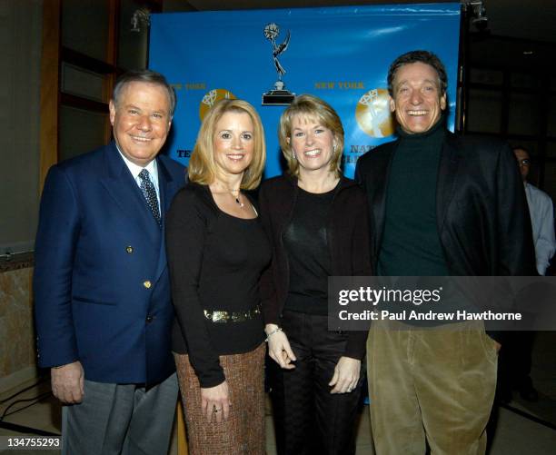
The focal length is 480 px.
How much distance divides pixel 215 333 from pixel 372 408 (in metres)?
0.84

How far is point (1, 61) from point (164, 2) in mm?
2535

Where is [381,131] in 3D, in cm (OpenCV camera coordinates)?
(71, -67, 329)

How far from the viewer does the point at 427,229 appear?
1.96 m

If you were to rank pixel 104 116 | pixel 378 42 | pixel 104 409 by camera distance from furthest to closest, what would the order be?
pixel 104 116
pixel 378 42
pixel 104 409

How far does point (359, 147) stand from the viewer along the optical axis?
3314 millimetres

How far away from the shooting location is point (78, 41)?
4.09 metres

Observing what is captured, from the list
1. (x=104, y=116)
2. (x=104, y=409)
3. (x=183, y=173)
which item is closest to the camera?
(x=104, y=409)

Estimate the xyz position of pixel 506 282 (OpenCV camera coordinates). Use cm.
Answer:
(93, 23, 194)

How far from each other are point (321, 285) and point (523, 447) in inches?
84.5

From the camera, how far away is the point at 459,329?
1938 mm

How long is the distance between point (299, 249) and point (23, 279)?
2.72m

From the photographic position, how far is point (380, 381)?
6.72 feet

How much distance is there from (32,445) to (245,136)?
233 cm

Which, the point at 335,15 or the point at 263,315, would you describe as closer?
the point at 263,315

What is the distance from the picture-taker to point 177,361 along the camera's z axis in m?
1.80

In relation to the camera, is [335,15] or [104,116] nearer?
[335,15]

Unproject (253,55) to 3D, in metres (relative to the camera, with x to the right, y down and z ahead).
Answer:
(-0.17, -1.20, 3.33)

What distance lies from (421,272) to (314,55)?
6.34 feet

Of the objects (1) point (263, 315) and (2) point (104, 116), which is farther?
(2) point (104, 116)

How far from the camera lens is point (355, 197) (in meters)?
2.04

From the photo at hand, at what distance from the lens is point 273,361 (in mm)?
2006

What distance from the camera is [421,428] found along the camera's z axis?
2061 millimetres
